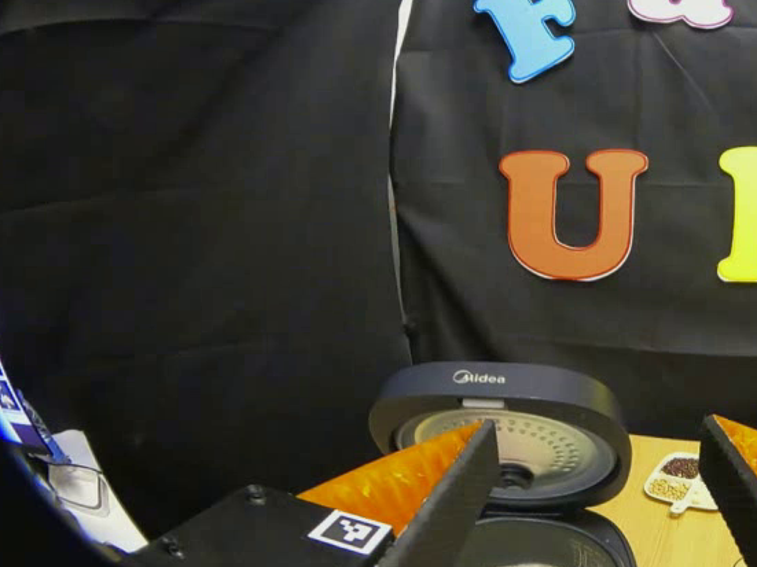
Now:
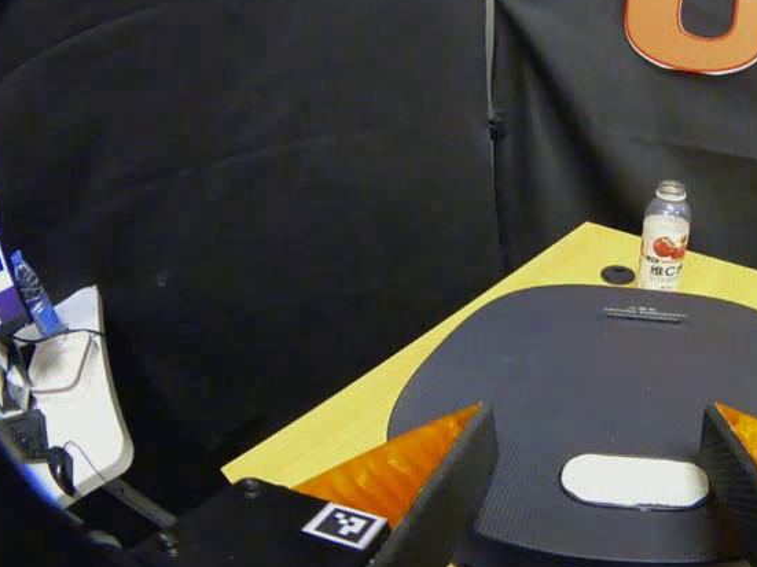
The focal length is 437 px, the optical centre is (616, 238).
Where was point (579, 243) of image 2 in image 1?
hidden
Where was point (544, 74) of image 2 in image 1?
[445, 281]
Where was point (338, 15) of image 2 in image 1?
[266, 231]
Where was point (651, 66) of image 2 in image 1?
[534, 276]
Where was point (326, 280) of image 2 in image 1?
[281, 459]
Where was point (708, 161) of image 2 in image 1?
[592, 352]
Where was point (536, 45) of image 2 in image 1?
[435, 260]
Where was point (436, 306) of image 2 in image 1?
hidden
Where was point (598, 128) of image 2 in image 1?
[495, 329]
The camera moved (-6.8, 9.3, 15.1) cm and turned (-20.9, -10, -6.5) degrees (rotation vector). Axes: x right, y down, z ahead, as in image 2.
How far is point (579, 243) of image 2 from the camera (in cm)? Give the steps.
Match in image 1: hidden, so can't triangulate
Depth by eye ≈ 71.6 cm
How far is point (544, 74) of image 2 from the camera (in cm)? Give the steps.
Match in image 1: (445, 281)
Lens distortion: too large to triangulate
Depth by eye ≈ 79.3 cm
